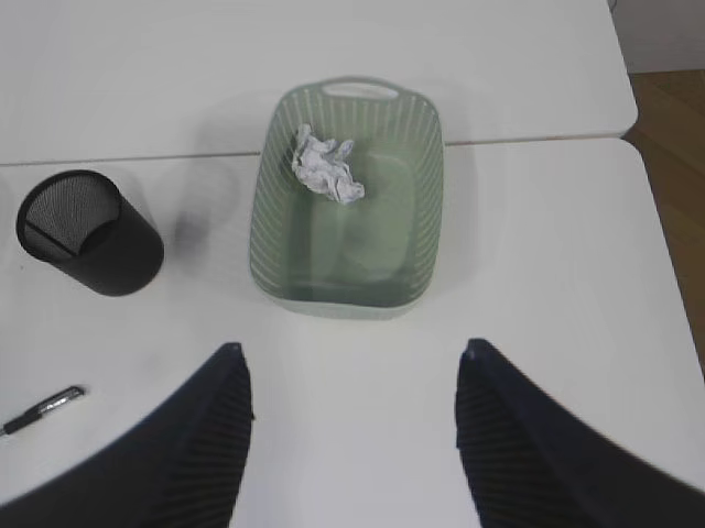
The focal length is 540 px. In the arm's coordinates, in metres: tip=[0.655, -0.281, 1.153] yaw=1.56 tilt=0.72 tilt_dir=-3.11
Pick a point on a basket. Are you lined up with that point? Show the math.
Basket: at (328, 259)
Going straight down, the gripper lands at: (356, 392)
Offset right in the image ≈ -0.025 m
Offset up in the image ≈ 0.125 m
Image right, in the arm's axes = (cos(yaw), sin(yaw)) = (cos(1.56), sin(1.56)) = (0.011, 1.000)
Image up, in the arm's axes = (-sin(yaw), cos(yaw)) = (-1.000, 0.011)
Move = offset right * image right + offset up * image up = -0.025 * (0.011, 1.000) + 0.125 * (-1.000, 0.011) = (-0.125, -0.024) m
Target = tip + move = (0.655, -0.281) + (-0.125, -0.024) = (0.530, -0.305) m
Length of the move = sqrt((-0.125)^2 + (-0.024)^2) = 0.127 m
Lined up (within 0.02 m)? 0.127 >= 0.02, so no
